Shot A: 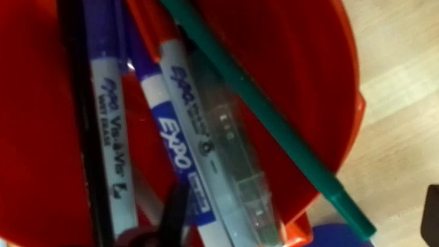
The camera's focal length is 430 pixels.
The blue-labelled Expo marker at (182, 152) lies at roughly 155 millimetres from the camera.
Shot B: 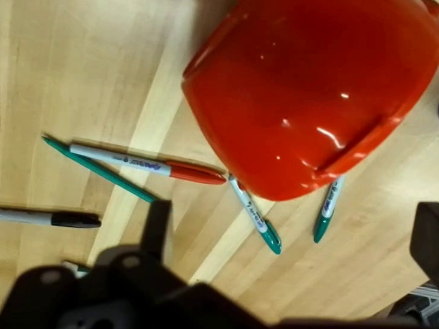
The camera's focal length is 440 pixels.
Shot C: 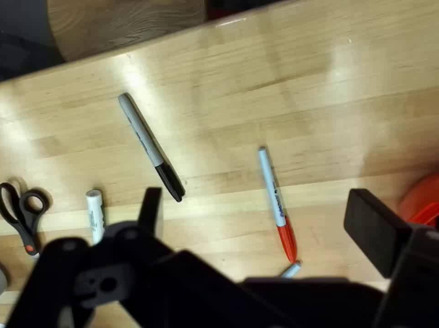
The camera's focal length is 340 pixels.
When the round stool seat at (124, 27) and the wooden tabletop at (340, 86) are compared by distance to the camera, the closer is the wooden tabletop.
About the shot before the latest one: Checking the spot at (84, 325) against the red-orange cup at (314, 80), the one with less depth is the spot at (84, 325).
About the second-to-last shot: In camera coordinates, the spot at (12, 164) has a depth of 407 millimetres.
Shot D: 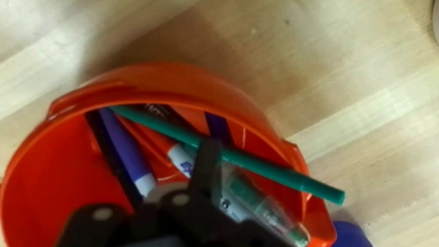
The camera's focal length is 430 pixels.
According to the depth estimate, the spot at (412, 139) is 282 millimetres from the camera.
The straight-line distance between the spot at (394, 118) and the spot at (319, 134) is 50 millimetres.
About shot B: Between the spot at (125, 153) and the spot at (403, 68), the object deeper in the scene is the spot at (125, 153).
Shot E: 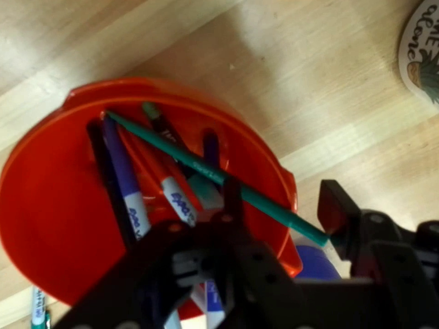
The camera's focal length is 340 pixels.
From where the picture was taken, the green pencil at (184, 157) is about 169 millimetres away.
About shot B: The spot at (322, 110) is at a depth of 199 millimetres.
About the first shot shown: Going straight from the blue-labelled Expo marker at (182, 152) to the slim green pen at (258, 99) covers 33 millimetres.
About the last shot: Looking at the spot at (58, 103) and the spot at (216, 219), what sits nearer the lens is the spot at (216, 219).
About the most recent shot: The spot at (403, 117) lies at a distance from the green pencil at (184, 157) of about 162 millimetres.
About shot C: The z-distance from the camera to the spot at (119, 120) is 371 millimetres.
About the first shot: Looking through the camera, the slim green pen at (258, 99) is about 146 millimetres away.
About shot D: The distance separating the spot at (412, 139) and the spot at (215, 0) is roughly 164 millimetres.
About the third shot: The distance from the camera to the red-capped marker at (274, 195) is 363 millimetres.
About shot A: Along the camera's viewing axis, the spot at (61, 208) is 180 millimetres out.
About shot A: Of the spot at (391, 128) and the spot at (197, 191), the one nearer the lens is the spot at (197, 191).
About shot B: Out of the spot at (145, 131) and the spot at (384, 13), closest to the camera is the spot at (384, 13).
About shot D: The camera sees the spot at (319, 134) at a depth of 278 millimetres.
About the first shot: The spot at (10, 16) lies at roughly 175 millimetres from the camera.
